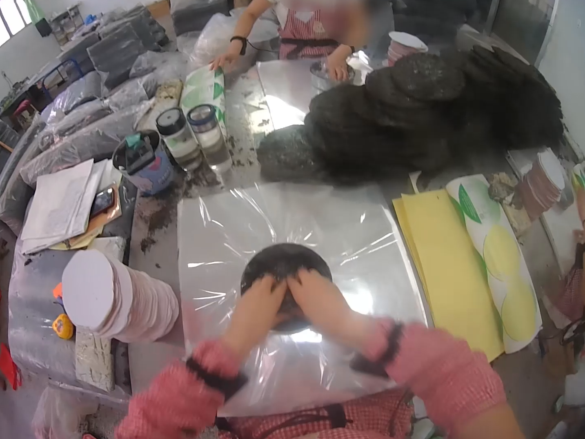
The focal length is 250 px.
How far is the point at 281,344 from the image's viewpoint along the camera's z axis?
0.39 m

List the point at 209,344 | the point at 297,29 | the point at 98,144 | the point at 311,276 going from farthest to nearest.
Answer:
the point at 297,29 → the point at 98,144 → the point at 311,276 → the point at 209,344

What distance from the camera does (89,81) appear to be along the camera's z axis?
1330mm

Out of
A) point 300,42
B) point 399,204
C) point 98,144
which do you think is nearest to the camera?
point 399,204

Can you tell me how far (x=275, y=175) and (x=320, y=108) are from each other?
0.21 m

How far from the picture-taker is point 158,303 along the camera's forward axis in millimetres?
399

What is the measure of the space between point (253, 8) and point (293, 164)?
0.82 meters

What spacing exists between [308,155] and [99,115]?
904mm

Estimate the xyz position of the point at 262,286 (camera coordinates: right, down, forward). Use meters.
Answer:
(-0.051, 0.115, 0.416)

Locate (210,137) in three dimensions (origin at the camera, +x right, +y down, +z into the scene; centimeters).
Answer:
(-19.0, -19.1, 53.8)

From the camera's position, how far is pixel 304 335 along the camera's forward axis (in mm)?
409

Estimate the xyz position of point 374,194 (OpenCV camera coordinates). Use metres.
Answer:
(0.210, -0.064, 0.616)

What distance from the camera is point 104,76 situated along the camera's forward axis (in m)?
1.55

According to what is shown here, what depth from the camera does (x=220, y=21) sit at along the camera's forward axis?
4.553ft

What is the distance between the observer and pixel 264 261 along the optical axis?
0.49m

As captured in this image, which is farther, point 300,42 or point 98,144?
point 300,42

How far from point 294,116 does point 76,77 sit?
7.999ft

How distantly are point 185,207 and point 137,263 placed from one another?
0.19 meters

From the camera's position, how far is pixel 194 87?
2.680ft

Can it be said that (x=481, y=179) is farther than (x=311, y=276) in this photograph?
Yes

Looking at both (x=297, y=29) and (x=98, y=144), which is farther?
(x=297, y=29)

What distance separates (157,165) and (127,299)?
1.226ft

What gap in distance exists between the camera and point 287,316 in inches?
16.98
